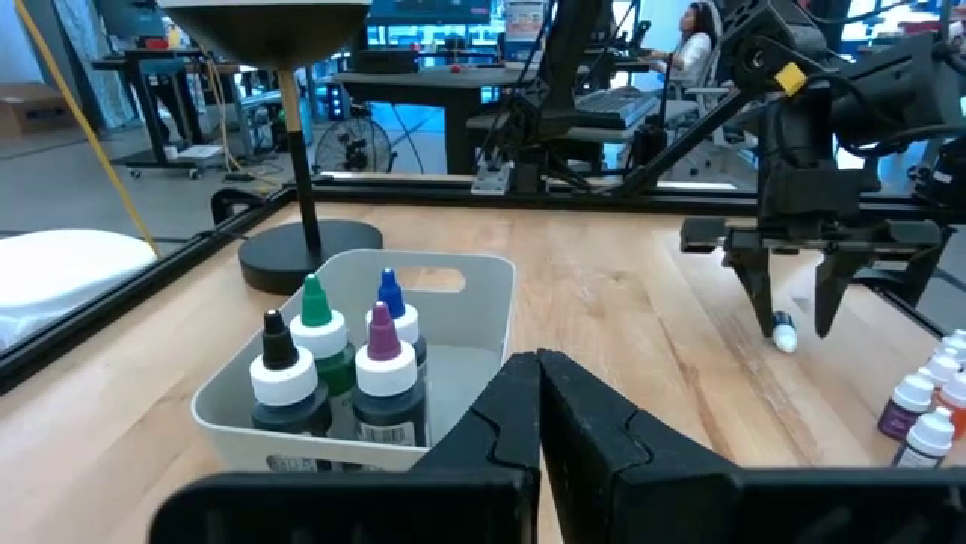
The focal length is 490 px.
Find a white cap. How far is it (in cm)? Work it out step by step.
Pixel: (283, 387)
Endpoints: (252, 386), (316, 370)
Size in pixels = √((316 − 252)² + (386 − 370)²) = 66 px
Physical size ≈ 2.8 cm
Distance from the camera = focal length × physical size / size in pixels = 490 × 2.8 / 66 = 20.8 cm
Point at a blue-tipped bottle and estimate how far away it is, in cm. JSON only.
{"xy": [411, 316], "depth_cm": 25.9}
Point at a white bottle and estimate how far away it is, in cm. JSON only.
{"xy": [924, 451], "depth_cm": 27.8}
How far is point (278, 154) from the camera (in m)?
4.663
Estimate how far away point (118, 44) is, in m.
4.295
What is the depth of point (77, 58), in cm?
445.1
